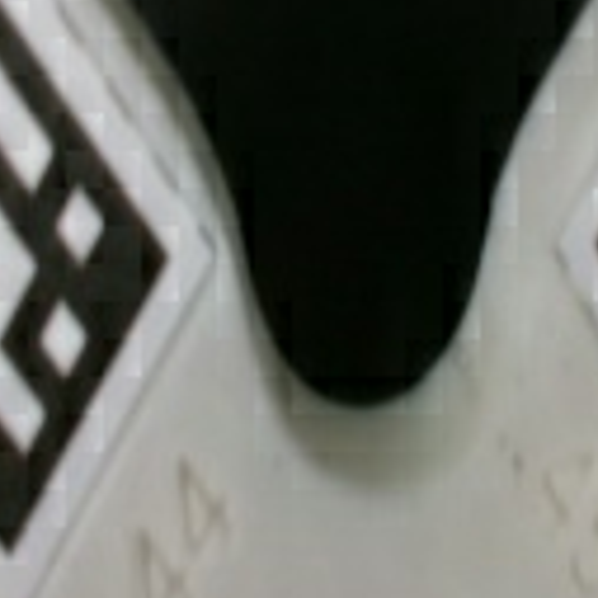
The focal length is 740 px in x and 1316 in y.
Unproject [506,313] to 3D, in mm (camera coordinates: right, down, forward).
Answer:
(18, 1, 65)

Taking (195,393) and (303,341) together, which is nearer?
(195,393)

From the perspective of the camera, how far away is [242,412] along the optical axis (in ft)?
0.210

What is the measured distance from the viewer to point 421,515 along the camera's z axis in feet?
0.217

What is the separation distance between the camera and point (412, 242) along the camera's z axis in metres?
0.103

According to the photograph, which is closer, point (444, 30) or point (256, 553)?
point (256, 553)

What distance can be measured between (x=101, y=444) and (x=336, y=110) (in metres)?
0.047

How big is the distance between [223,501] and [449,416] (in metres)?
0.021

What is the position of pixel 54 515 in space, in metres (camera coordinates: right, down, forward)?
(-0.020, 0.010, 0.064)

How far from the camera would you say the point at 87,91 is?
0.197 ft

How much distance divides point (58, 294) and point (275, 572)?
2.3 cm

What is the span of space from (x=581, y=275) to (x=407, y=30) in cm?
4.1

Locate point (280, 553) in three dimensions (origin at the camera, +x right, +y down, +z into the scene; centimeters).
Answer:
(-0.2, 1.3, 6.6)

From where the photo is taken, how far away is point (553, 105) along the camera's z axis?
6.6 centimetres

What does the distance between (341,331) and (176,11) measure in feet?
0.109

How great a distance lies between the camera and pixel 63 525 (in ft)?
0.211

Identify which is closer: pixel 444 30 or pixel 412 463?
pixel 412 463

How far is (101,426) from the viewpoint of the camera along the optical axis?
6.3 centimetres

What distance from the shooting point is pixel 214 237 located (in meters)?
0.062

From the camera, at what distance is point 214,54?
0.322 ft
